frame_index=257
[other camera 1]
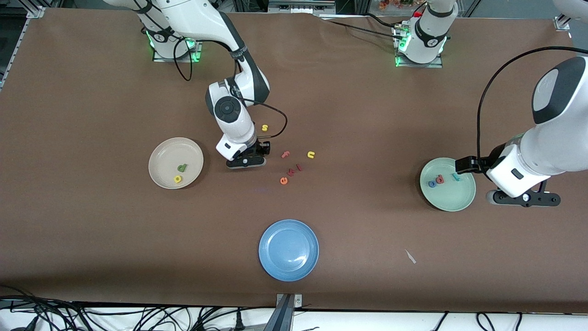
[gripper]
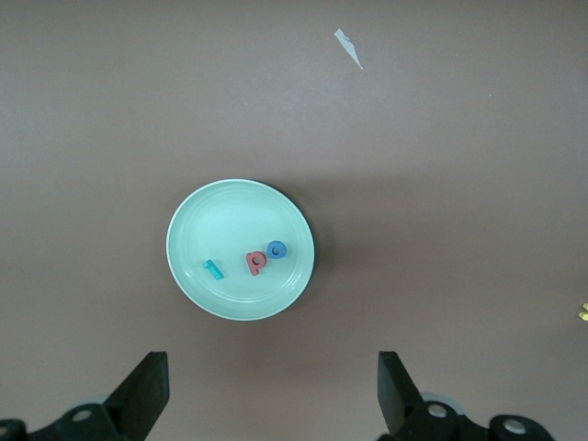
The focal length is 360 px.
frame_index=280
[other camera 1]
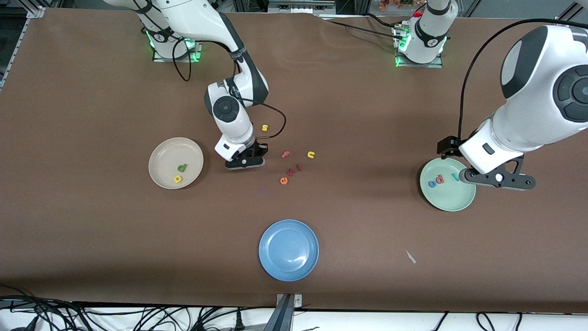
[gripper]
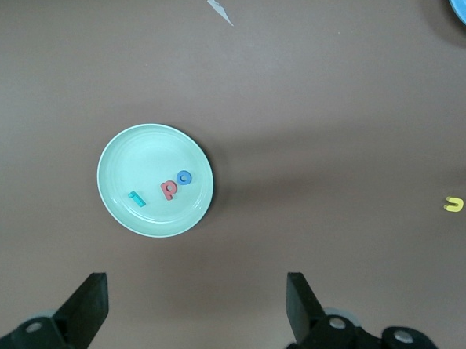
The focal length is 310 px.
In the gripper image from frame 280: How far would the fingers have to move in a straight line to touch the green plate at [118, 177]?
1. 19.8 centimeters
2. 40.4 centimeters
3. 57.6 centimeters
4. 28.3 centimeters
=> 2
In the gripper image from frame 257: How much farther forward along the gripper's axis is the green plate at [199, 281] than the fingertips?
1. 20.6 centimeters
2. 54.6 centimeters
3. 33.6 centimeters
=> 3
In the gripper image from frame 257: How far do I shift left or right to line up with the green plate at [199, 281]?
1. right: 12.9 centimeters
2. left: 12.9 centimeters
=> 2
